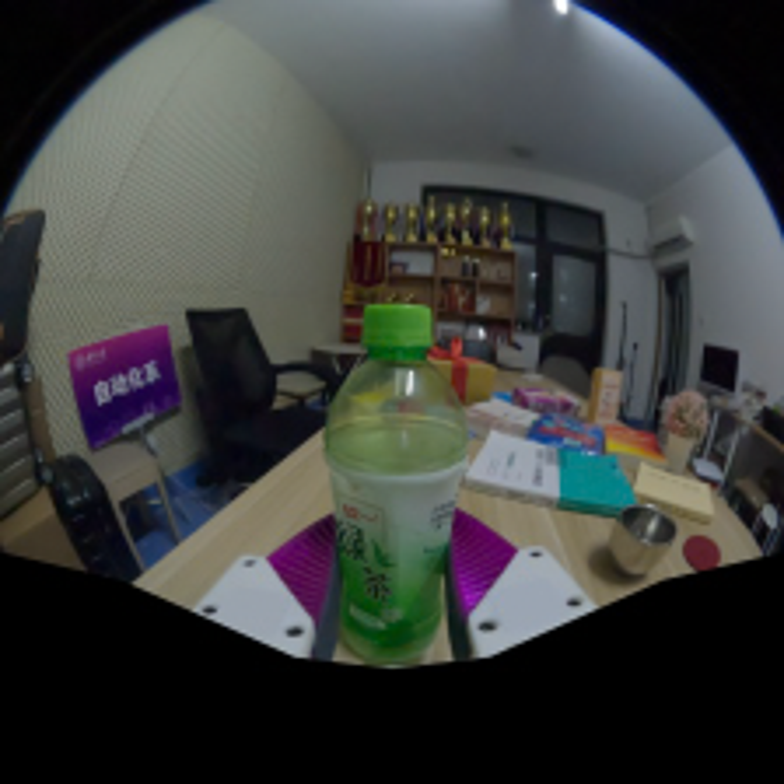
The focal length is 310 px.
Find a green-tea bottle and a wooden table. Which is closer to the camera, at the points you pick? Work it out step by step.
Green-tea bottle: at (397, 474), depth ≈ 9.0 cm
Wooden table: at (246, 526), depth ≈ 26.0 cm
Depths: 9.0 < 26.0
Closer: green-tea bottle
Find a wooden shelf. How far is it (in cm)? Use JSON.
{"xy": [442, 271], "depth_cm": 298.0}
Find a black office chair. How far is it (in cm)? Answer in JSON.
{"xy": [232, 379], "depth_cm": 121.0}
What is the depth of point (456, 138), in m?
2.400
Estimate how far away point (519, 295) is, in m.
2.988
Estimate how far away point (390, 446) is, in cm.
9.2
